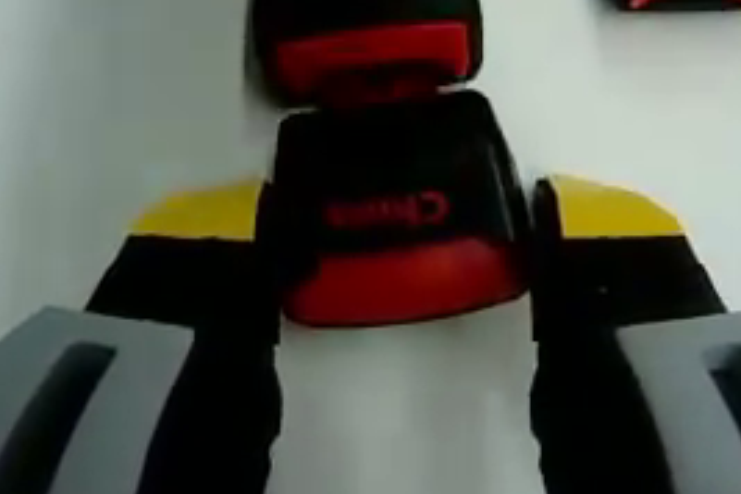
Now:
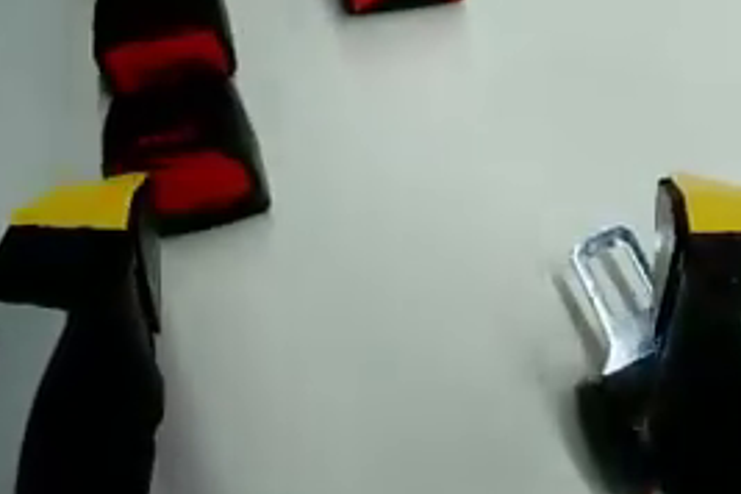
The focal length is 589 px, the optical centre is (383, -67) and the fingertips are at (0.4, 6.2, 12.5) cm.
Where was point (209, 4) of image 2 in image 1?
out of view
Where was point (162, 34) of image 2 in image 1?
[374, 23]
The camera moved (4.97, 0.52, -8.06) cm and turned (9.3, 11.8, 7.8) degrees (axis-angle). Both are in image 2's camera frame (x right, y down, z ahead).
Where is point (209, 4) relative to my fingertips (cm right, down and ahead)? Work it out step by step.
In image 1: out of view, so can't triangulate
Estimated depth ≈ 20.3 cm
Right of the camera ≈ -6.2 cm
Down from the camera ≈ 2.5 cm
From the fingertips = (right, down, depth) − fingertips = (-6.2, 2.5, 20.3) − (0.4, 6.2, 12.5) = (-6.6, -3.7, 7.8) cm
Between the fingers? no
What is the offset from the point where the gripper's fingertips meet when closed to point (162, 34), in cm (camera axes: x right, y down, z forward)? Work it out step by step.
In image 1: (374, 23)
Lens distortion: small
Without the rotation = (374, 23) rotated by (-9.3, -11.8, -7.8) degrees = (268, 137)
Parallax in x = 268 − 162 = 106 px
Pixels from centre = 268 − 383 = -115 px
Depth = (focal length × move right − pixels from centre × move ahead) ÷ parallax = (589 × 4.97 − (-115) × (-8.06)) ÷ 106 = (2927.33 − 926.9) ÷ 106 = 2000.43 ÷ 106 = 18.9 cm
Right of the camera ≈ -7.5 cm
Down from the camera ≈ 3.5 cm
From the fingertips = (right, down, depth) − fingertips = (-7.5, 3.5, 18.9) − (0.4, 6.2, 12.5) = (-7.9, -2.7, 6.4) cm
Between the fingers? no
